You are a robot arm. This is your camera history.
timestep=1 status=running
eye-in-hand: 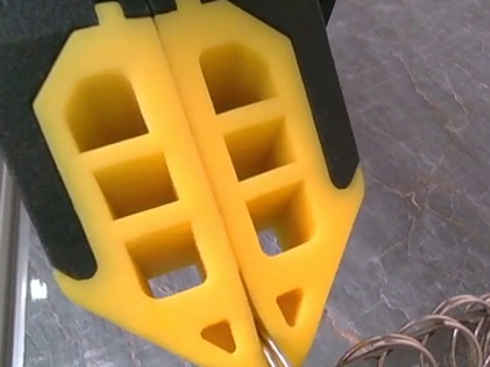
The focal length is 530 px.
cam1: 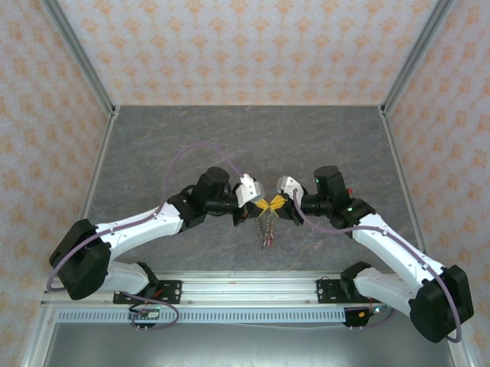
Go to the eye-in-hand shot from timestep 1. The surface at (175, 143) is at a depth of eight centimetres.
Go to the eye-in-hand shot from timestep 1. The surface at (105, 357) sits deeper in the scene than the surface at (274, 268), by twenty centimetres.
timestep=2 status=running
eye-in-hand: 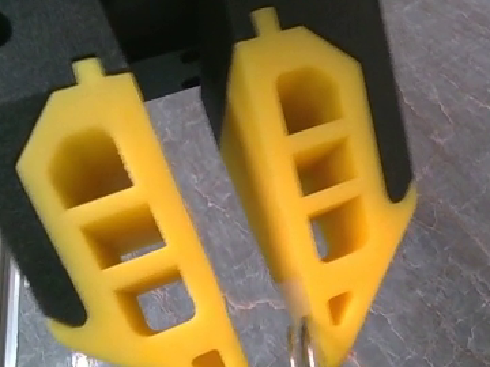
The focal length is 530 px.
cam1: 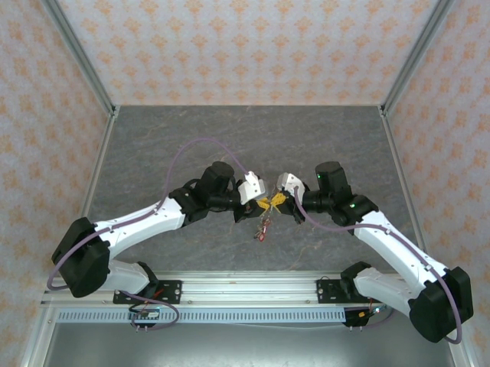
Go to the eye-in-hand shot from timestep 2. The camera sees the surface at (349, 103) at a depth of nine centimetres.
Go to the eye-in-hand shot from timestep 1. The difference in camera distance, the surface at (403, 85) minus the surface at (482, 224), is nine centimetres.
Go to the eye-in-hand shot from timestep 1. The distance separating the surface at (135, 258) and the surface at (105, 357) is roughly twenty-three centimetres.
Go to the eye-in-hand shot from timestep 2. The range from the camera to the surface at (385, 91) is nine centimetres.
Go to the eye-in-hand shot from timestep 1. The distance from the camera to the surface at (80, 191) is eight centimetres.
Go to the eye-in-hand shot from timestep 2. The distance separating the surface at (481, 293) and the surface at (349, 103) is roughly twenty-four centimetres.
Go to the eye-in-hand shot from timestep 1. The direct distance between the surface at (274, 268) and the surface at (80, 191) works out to three centimetres.
